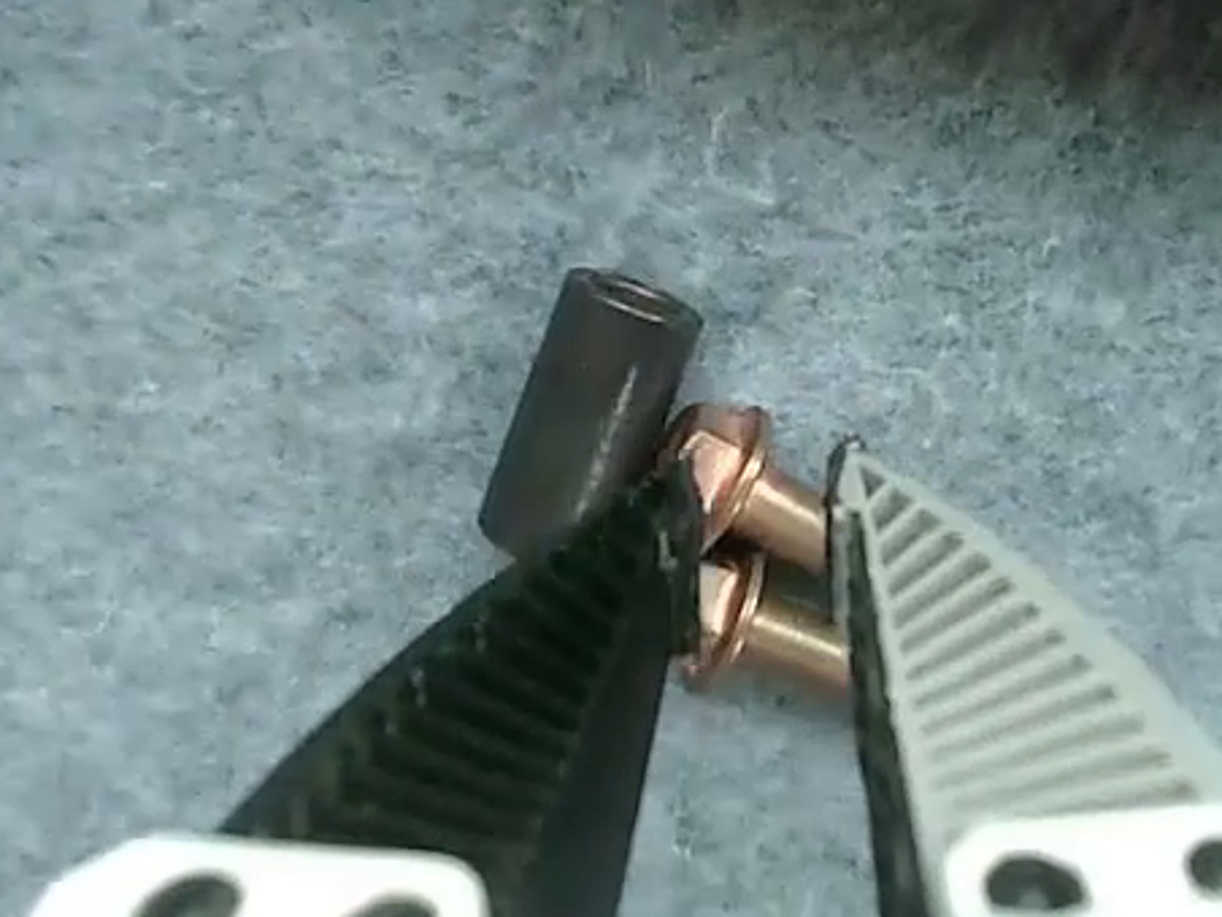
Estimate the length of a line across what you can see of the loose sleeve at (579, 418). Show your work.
True size ~ 1.8 cm
Edges: (519, 395), (655, 448)
Apparent size = sqrt((655 - 519)**2 + (448 - 395)**2) = 146 px
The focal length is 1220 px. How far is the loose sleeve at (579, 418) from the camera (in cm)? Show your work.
Depth = focal length * true size / apparent size = 1220 * 1.8 / 146 = 15.0 cm
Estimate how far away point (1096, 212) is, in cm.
15.8
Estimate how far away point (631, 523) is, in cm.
12.2
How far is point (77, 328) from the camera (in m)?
0.15
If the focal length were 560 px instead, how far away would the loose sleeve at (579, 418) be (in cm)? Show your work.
Depth = focal length * true size / apparent size = 560 * 1.8 / 146 = 6.9 cm
